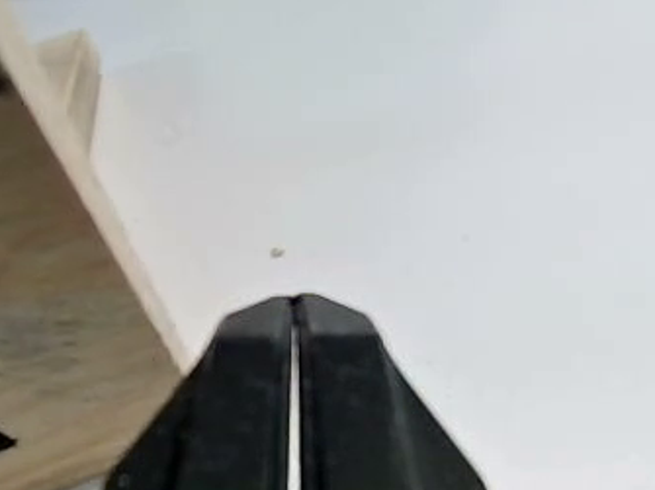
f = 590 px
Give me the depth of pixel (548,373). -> approximately 0.142 meters
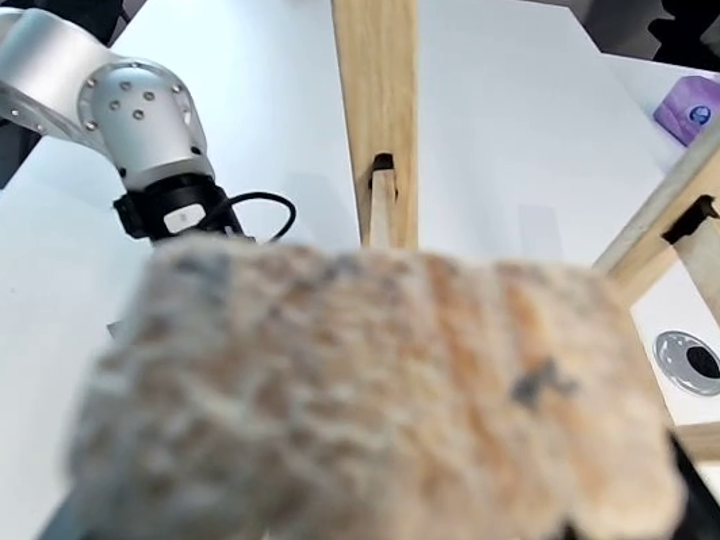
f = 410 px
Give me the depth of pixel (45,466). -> approximately 0.226 meters
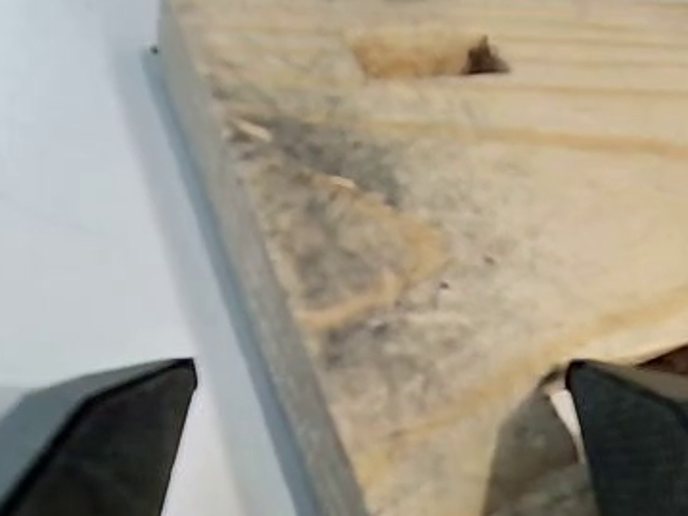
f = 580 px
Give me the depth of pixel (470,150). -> approximately 0.135 meters
